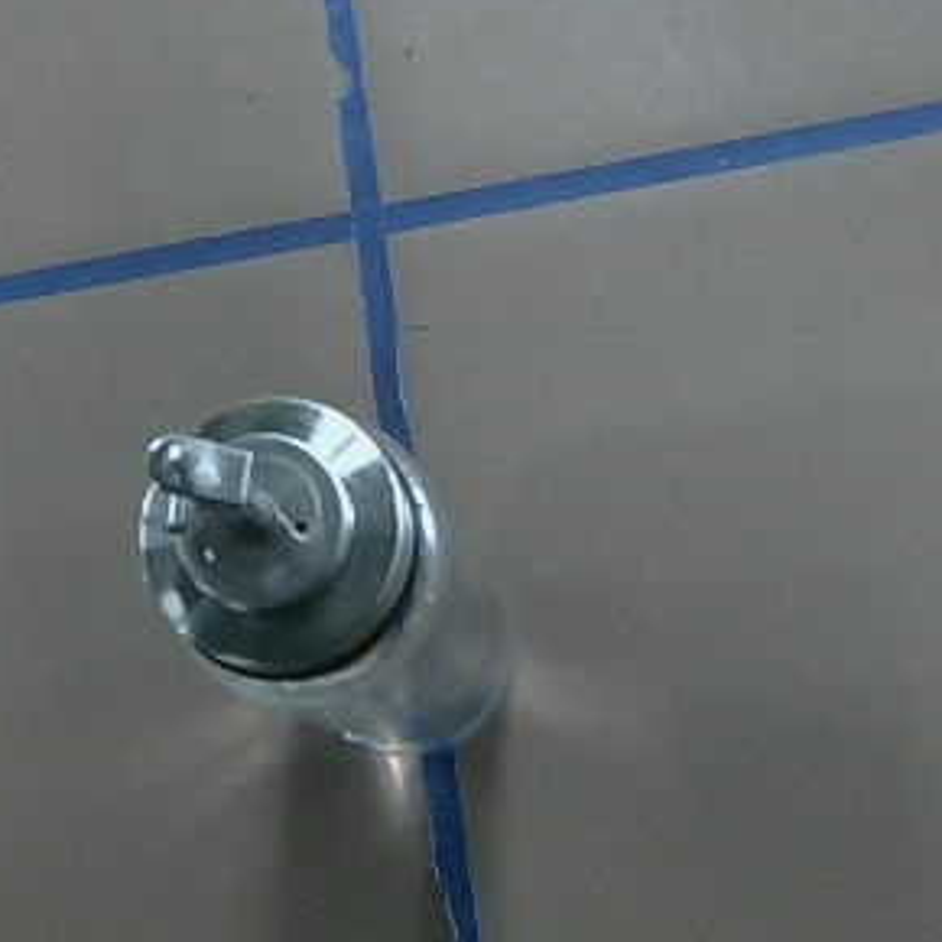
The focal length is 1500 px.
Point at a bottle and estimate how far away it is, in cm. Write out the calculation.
Location: (306, 579)
Edge pixels: (194, 656), (439, 514)
Span in pixels = √((439 − 194)² + (656 − 514)²) = 283 px
Actual span ≈ 5.5 cm
Distance from the camera = focal length × actual span / span in pixels = 1500 × 5.5 / 283 = 29.2 cm
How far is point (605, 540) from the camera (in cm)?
43.8
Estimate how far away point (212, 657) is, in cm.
28.5
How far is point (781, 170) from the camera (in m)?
0.467
